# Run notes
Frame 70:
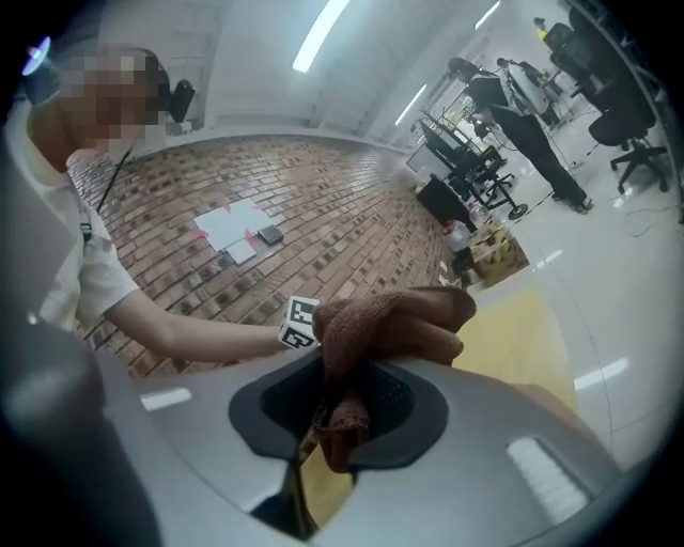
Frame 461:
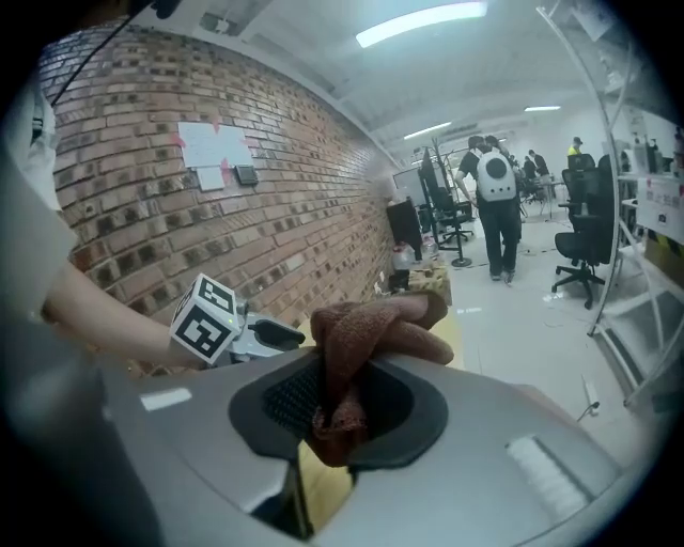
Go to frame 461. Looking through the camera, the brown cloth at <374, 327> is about 0.09 meters away.
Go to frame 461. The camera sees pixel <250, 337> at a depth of 0.20 meters.
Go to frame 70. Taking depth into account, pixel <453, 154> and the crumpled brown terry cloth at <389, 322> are 2.68 meters apart.
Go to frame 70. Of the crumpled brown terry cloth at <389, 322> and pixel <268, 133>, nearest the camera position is the crumpled brown terry cloth at <389, 322>.
